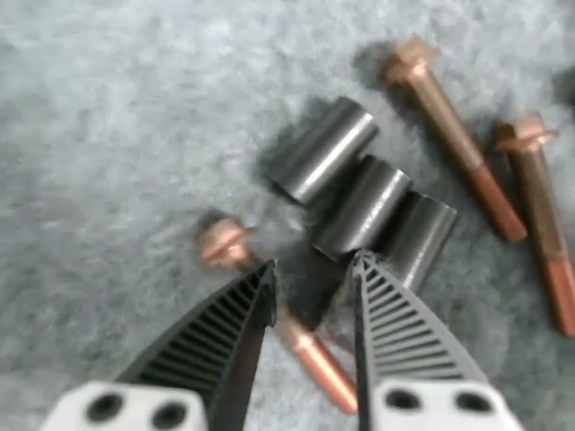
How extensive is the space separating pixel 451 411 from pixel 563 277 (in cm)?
7.5

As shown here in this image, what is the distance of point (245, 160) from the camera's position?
0.129 m

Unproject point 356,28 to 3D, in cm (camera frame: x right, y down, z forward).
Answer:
(2.2, -6.1, 13.1)

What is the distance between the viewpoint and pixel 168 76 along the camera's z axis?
0.130m

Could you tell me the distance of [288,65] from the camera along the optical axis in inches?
5.13

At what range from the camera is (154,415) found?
0.071 meters

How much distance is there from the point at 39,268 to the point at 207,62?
84 millimetres

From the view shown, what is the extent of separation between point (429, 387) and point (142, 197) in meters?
0.097

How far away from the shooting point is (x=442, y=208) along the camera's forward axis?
0.381 ft

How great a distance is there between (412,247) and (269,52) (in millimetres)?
76

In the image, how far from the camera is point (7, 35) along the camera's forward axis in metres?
0.130

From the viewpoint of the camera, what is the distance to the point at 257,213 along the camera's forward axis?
12.9 centimetres

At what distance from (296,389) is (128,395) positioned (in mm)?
65

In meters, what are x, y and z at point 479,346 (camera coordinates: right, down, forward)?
(0.061, 0.041, 0.129)

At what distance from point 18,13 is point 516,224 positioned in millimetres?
171

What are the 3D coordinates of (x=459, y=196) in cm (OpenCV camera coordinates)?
(5.5, -0.7, 13.0)

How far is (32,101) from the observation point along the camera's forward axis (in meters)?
0.129

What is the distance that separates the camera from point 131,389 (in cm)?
7.7
